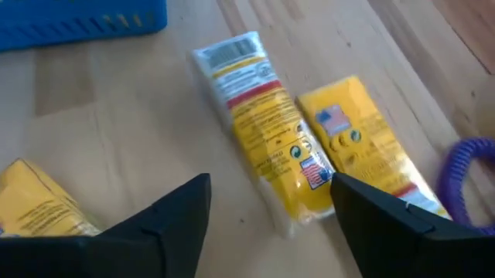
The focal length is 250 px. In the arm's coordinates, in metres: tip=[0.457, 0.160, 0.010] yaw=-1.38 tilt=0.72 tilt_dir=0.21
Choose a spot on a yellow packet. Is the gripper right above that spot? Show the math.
Yellow packet: at (366, 154)
Spot straight below the gripper: (276, 181)
Error right in the picture: about 0.042 m
Error up in the picture: about 0.013 m
Picture right, in the arm's axes = (cos(yaw), sin(yaw)) = (cos(-1.38), sin(-1.38)) = (0.190, -0.982)
Picture up, in the arm's axes = (-sin(yaw), cos(yaw)) = (0.982, 0.190)
Move = error right * picture right + error up * picture up = 0.042 * (0.190, -0.982) + 0.013 * (0.982, 0.190) = (0.021, -0.039) m
New position = tip + move = (0.457, 0.160) + (0.021, -0.039) = (0.478, 0.121) m
Distance to move = sqrt(0.021^2 + (-0.039)^2) = 0.044 m
Lined up (within 0.02 m)? 0.044 >= 0.02, so no
